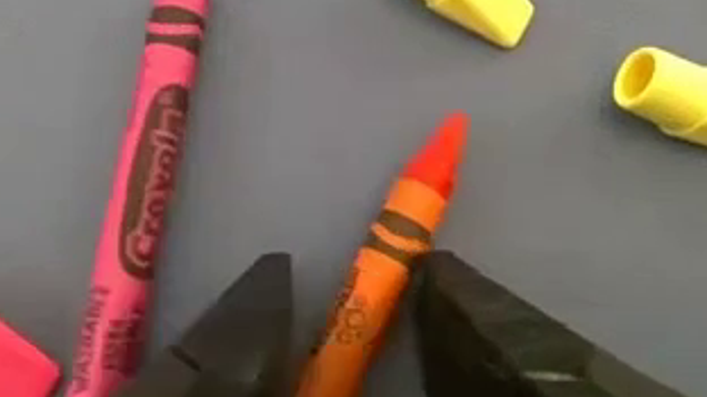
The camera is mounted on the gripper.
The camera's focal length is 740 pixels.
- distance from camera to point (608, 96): 4.7 inches
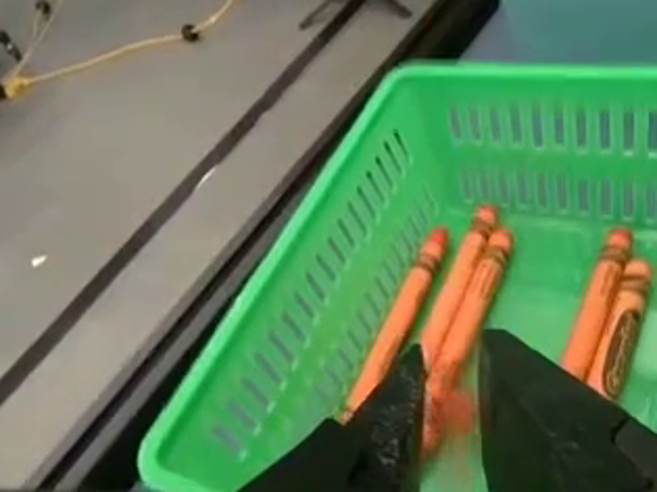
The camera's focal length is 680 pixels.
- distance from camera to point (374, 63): 74.0 inches
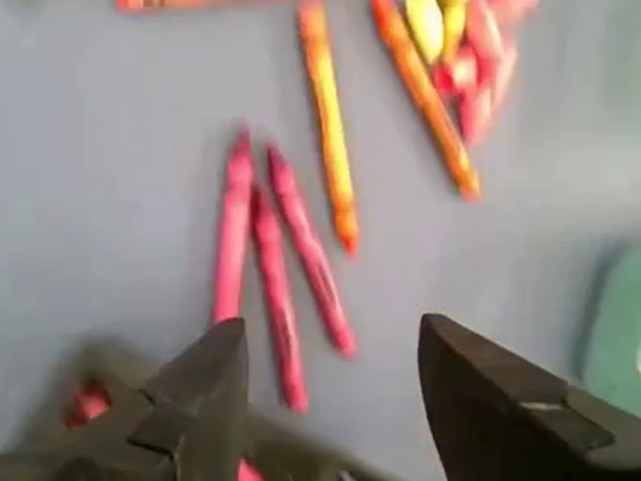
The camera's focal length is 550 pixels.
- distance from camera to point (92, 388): 7.2 inches
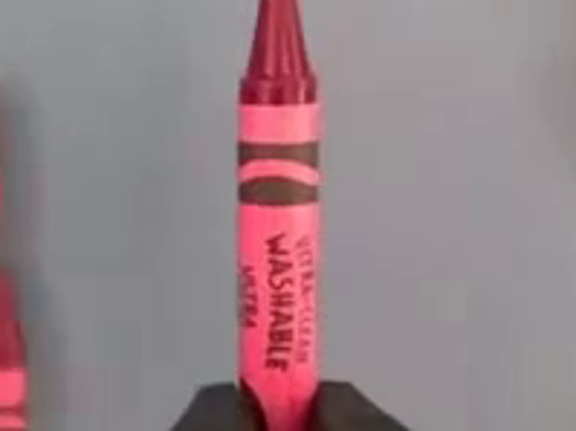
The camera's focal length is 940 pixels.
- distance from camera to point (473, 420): 6.2 inches
